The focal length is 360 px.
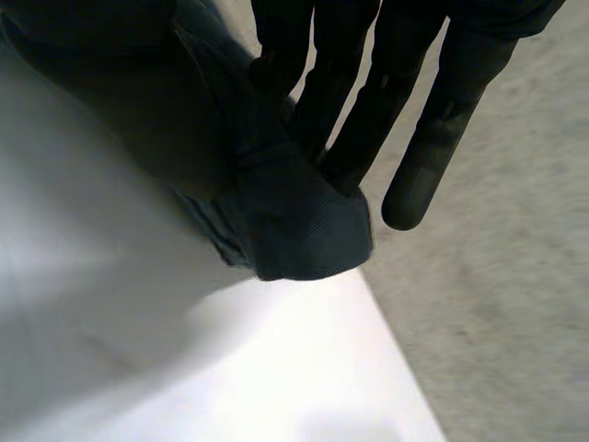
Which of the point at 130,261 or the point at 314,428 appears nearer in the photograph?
the point at 130,261

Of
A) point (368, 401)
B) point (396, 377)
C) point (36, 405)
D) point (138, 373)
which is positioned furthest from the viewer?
point (396, 377)

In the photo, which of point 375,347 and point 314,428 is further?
point 375,347

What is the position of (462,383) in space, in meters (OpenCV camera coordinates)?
(0.285, 0.276, 0.599)

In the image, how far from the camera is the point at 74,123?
280 mm

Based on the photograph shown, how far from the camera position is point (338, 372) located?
0.421 m

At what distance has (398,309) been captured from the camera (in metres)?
0.639

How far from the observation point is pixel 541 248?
0.537 meters

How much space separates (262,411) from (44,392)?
0.166m

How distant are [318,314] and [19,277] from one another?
1.071ft

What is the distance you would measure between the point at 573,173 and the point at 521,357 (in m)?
0.287

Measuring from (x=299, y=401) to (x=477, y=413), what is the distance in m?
0.420

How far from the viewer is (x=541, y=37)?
0.518 meters

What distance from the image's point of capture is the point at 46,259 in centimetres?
21.1

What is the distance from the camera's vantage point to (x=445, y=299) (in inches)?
23.69

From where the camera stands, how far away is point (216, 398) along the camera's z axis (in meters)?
0.260

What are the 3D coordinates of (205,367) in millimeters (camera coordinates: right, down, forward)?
(-63, 110, 265)

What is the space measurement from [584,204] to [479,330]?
0.240 m

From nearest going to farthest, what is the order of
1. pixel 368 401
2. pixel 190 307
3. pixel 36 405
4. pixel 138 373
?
pixel 36 405 → pixel 138 373 → pixel 190 307 → pixel 368 401

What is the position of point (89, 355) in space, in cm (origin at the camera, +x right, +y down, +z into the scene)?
(-11.4, 7.8, 20.3)

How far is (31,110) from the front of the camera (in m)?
0.255

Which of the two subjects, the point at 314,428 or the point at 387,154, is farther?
the point at 387,154

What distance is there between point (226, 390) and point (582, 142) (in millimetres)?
562
